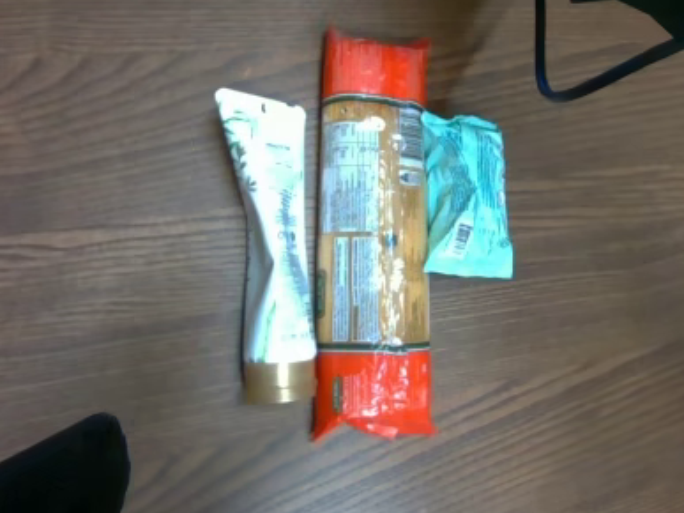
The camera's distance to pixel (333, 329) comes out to forty-one centimetres.
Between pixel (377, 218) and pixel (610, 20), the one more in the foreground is pixel (377, 218).
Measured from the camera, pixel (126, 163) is forty-two centimetres away.
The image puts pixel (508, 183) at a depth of forty-seven centimetres.
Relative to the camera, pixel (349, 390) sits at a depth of forty centimetres.
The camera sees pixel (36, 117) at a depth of forty-two centimetres.
